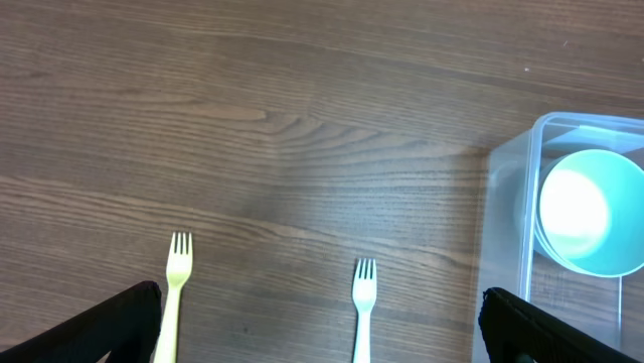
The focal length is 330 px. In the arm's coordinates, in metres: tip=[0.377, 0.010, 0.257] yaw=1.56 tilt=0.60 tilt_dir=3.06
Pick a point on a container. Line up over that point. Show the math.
Container: pixel (596, 303)
Spot straight below the gripper: (309, 248)
Gap right in the picture ~ 0.320 m
Gap up in the picture ~ -0.059 m
Picture right, in the arm's axes = (cos(yaw), sin(yaw)) = (cos(1.56), sin(1.56)) = (0.011, 1.000)
Picture up, in the arm's axes = (-sin(yaw), cos(yaw)) = (-1.000, 0.011)
Move = gap right * picture right + gap up * picture up = 0.320 * (0.011, 1.000) + (-0.059) * (-1.000, 0.011) = (0.063, 0.319) m
Goal = tip + move = (0.377, 0.010) + (0.063, 0.319) = (0.440, 0.329) m
Distance to move = sqrt(0.063**2 + 0.319**2) = 0.325 m
Lined up to begin with (within 0.02 m)? 0.325 >= 0.02, so no
